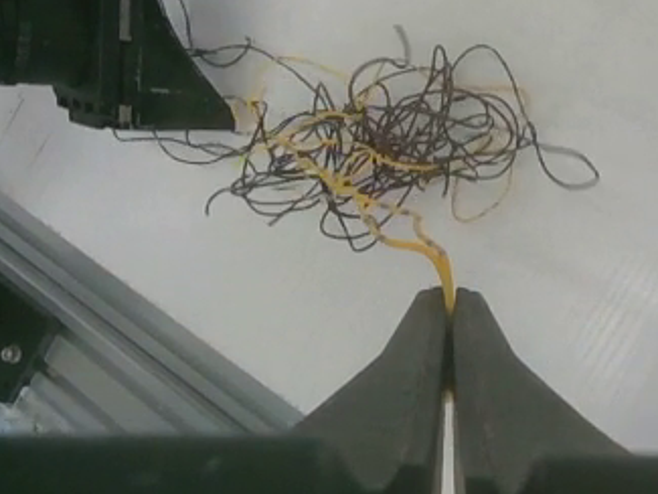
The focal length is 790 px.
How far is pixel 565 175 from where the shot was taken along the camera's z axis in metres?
0.45

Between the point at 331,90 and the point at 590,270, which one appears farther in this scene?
the point at 331,90

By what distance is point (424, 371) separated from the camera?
0.10 metres

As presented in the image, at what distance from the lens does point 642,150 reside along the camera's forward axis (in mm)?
433

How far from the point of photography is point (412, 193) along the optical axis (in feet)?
1.62

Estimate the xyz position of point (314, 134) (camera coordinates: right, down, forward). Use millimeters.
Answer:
(-8, -75, 527)

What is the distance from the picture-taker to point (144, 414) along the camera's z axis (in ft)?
1.82

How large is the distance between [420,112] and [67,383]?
31.4 centimetres

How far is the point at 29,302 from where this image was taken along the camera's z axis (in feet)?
1.98

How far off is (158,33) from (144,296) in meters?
0.19

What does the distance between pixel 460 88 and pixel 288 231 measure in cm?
14.6

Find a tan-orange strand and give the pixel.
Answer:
[442,274]

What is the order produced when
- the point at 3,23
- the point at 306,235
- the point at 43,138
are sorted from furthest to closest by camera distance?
the point at 43,138
the point at 306,235
the point at 3,23

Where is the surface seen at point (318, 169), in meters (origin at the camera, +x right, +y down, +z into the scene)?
(-0.005, -0.052, 0.523)

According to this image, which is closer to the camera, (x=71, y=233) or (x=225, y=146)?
(x=225, y=146)

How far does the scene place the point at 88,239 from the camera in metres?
0.60

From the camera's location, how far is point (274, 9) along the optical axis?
0.56 meters

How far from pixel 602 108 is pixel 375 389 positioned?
1.304ft
